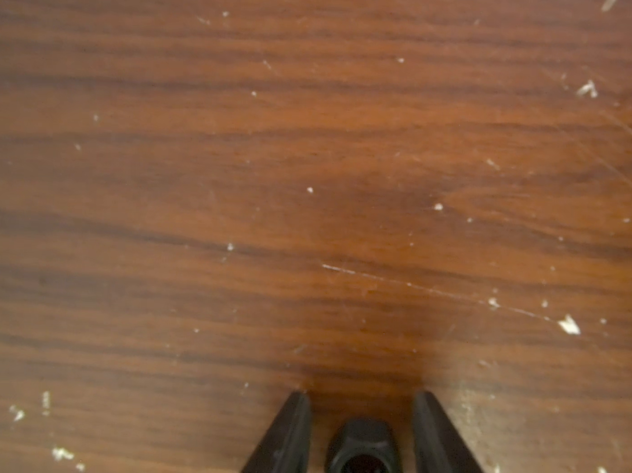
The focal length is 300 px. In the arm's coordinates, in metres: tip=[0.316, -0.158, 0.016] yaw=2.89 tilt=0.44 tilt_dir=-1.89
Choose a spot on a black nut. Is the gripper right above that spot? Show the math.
Black nut: at (363, 447)
Going straight down, the gripper lands at: (357, 398)
Offset right in the image ≈ 0.001 m
Offset up in the image ≈ -0.005 m
Image right, in the arm's axes = (cos(yaw), sin(yaw)) = (cos(2.89), sin(2.89)) = (-0.969, 0.249)
Image up, in the arm's axes = (-sin(yaw), cos(yaw)) = (-0.249, -0.969)
Move = offset right × image right + offset up × image up = 0.001 × (-0.969, 0.249) + (-0.005) × (-0.249, -0.969) = (0.000, 0.005) m
Target = tip + move = (0.316, -0.158) + (0.000, 0.005) = (0.316, -0.153) m
Distance to move = √(0.000² + 0.005²) = 0.005 m
Lined up (within 0.02 m)? 0.005 < 0.02, so yes
